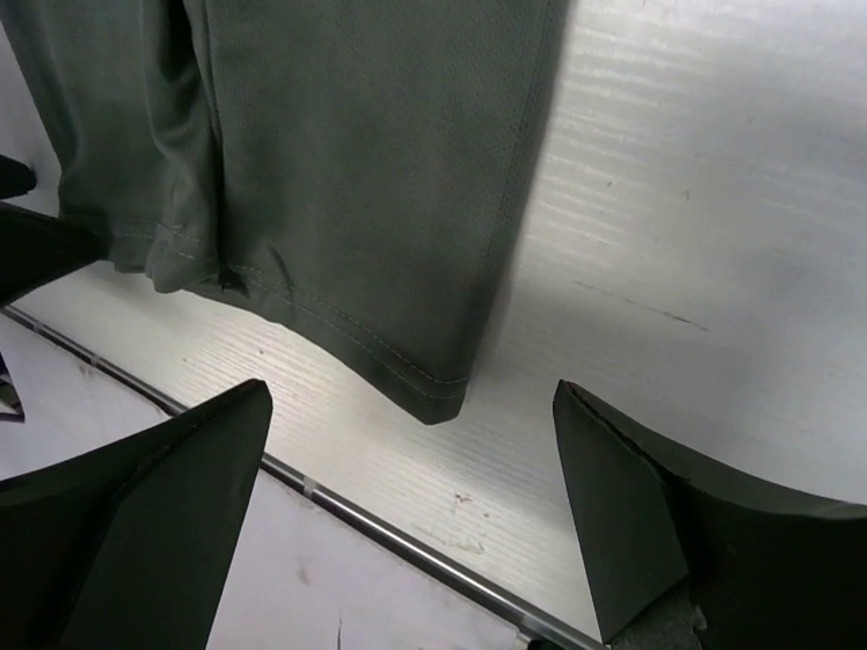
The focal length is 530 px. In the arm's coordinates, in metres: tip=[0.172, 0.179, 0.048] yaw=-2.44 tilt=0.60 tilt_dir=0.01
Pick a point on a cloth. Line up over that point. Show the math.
Cloth: pixel (314, 165)
Spot straight below the gripper: (455, 345)
Error right in the picture: about -0.055 m
Error up in the picture: about 0.050 m
Picture right, in the arm's axes = (cos(yaw), sin(yaw)) = (cos(-2.44), sin(-2.44)) = (-0.764, -0.645)
Picture up, in the arm's axes = (-sin(yaw), cos(yaw)) = (0.645, -0.764)
Move = error right * picture right + error up * picture up = -0.055 * (-0.764, -0.645) + 0.050 * (0.645, -0.764) = (0.074, -0.003) m
New position = tip + move = (0.172, 0.179) + (0.074, -0.003) = (0.246, 0.176) m
Length of the move = sqrt(0.074^2 + (-0.003)^2) = 0.074 m
Lined up already (within 0.02 m)? 0.074 >= 0.02, so no
